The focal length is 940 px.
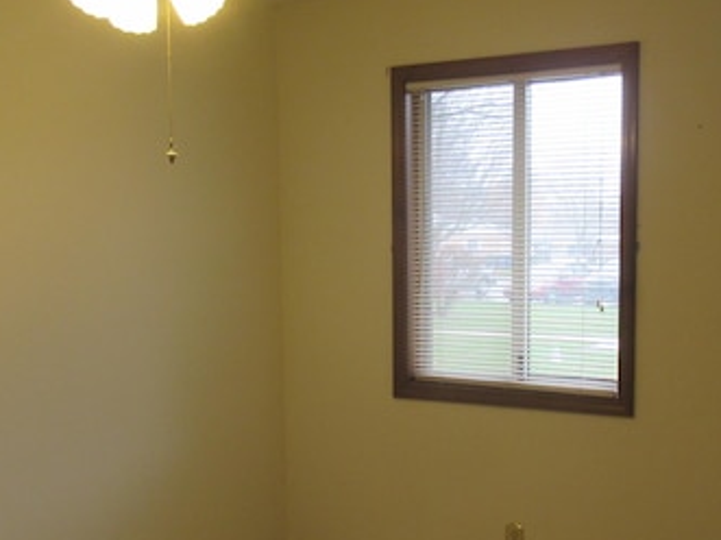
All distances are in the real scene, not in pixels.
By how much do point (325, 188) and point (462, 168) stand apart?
2.13 ft

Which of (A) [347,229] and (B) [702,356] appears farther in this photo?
(A) [347,229]

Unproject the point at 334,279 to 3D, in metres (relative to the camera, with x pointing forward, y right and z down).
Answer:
(4.13, -0.11, 0.05)

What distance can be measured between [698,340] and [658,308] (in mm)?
182

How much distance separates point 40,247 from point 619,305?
2.02 meters

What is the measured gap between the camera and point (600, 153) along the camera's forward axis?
3471mm

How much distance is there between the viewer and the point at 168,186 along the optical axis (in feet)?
12.2

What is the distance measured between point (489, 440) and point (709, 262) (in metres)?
1.12

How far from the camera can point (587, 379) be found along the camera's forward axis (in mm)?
3516

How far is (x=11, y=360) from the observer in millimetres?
3162

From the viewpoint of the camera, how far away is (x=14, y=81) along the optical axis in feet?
10.5

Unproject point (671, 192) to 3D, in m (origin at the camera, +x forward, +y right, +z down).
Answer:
(3.30, 1.11, -0.28)

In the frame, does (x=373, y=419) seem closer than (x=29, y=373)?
No

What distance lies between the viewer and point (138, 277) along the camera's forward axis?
11.8 ft

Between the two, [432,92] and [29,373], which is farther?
[432,92]

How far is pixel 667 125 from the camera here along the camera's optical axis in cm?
331

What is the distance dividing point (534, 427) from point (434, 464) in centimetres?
49

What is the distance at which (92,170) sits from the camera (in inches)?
135

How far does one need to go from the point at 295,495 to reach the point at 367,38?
6.65 feet

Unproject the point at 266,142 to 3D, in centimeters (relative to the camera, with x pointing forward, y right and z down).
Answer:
(420, -40, -55)

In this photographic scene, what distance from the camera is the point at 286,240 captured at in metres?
4.26
